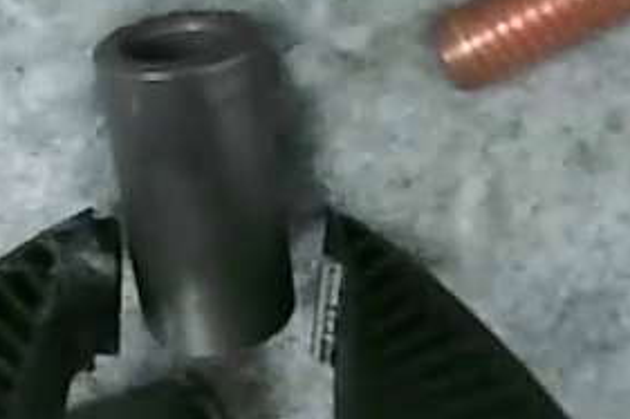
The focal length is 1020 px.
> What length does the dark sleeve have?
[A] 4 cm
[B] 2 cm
[A] 4 cm
